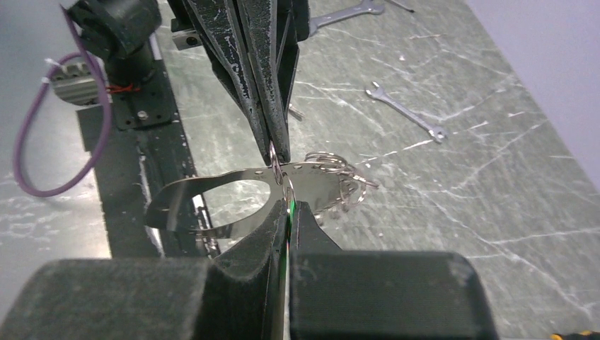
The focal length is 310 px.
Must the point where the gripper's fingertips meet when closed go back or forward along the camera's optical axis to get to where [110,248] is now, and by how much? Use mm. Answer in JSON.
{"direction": "forward", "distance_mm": 216}

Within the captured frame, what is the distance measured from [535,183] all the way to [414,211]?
0.891ft

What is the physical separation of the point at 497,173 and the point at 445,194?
128mm

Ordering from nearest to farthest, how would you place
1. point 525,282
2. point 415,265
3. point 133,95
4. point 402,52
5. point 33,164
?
point 415,265 → point 33,164 → point 133,95 → point 525,282 → point 402,52

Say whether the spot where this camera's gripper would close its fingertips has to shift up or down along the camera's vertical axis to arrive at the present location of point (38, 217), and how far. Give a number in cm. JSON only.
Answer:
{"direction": "down", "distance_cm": 4.0}

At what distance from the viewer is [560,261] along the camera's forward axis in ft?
1.690

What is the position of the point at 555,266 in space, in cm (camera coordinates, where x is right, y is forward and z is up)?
(41.7, 50.8, -16.4)

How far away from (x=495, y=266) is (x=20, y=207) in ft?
2.166

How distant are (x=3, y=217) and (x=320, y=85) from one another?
0.467m

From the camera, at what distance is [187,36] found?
0.571 ft

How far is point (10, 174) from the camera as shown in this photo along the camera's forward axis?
1.221 ft

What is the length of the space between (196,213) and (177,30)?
28.2 cm

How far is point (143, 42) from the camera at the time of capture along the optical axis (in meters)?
0.410

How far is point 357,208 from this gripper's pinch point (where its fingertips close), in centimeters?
32.9

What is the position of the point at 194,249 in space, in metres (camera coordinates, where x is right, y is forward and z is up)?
(-0.141, 0.390, -0.103)

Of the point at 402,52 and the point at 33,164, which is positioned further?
the point at 402,52

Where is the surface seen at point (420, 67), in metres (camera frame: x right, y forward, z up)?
(0.231, 0.613, 0.202)

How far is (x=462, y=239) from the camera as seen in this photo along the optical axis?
1.597 ft

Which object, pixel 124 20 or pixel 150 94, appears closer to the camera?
pixel 124 20

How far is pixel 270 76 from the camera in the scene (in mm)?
131

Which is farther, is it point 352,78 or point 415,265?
point 352,78

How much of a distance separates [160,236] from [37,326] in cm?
39.5

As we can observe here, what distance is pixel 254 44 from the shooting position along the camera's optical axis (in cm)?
12.7

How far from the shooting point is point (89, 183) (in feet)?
1.275

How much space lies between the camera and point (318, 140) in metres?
0.494

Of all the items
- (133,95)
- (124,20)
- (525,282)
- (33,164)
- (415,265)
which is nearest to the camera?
(415,265)

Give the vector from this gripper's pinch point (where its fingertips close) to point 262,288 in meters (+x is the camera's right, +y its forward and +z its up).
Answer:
(-0.002, -0.096, -0.002)
